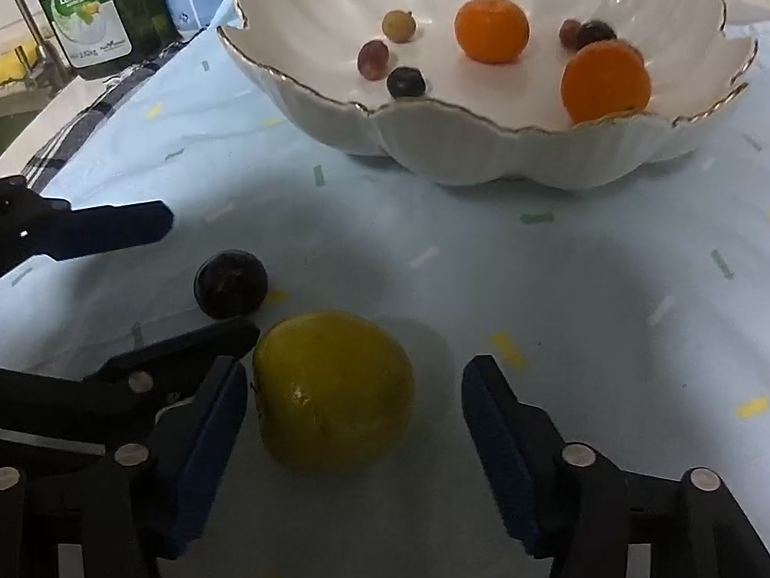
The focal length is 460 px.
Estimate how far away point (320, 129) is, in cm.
18.1
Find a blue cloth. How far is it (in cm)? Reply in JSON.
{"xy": [732, 310], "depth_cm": 13.7}
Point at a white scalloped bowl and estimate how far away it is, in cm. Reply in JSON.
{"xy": [482, 123], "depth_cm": 12.7}
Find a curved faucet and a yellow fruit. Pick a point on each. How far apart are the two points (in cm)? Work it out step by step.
Curved faucet: at (49, 52), depth ≈ 38.7 cm
Yellow fruit: at (332, 377), depth ≈ 11.0 cm
Gap across the image ≈ 39.7 cm
Depth gap = 38.7 - 11.0 = 27.7 cm
Distance = √(gap across the image² + depth gap²) = √(39.7² + 27.7²) = 48.4 cm
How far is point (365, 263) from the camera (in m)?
0.181
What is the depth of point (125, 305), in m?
0.184
